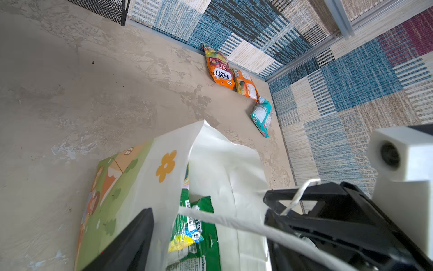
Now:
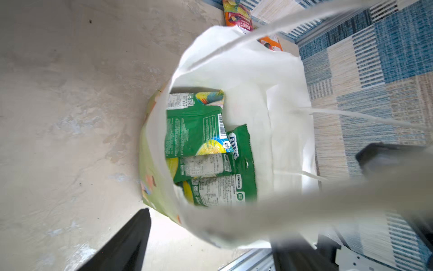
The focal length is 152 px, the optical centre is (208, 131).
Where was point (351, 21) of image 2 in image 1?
[304, 65]
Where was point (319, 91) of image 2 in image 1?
[289, 119]
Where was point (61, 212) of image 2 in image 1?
[46, 241]
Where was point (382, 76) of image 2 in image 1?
[334, 106]
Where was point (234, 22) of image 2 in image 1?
[214, 64]
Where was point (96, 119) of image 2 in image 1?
[91, 145]
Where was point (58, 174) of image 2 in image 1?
[48, 200]
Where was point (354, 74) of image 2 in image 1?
[313, 105]
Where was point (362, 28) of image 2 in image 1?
[313, 70]
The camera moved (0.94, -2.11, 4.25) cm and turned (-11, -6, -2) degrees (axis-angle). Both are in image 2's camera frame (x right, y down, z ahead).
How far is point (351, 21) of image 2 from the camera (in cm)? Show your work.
Same point in image 1: (304, 65)
Lens distortion: small, but non-square pixels can throw off triangulation
Depth ~ 61.4 cm
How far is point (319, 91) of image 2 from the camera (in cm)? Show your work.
Same point in image 1: (289, 119)
Lens distortion: small
Corrected for the turn = (289, 119) rotated by (11, 6, 2) degrees = (315, 90)
Disparity in x = 315 - 319 = -4 px, too small to triangulate
Depth ~ 72.0 cm
